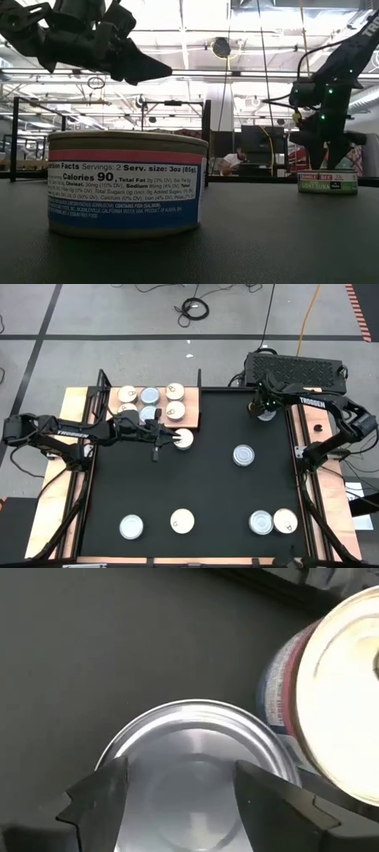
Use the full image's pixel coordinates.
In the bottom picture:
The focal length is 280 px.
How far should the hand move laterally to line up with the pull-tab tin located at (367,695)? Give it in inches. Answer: From here, 2.4 in to the right.
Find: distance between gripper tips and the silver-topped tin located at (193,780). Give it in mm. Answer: Close to 6 mm.
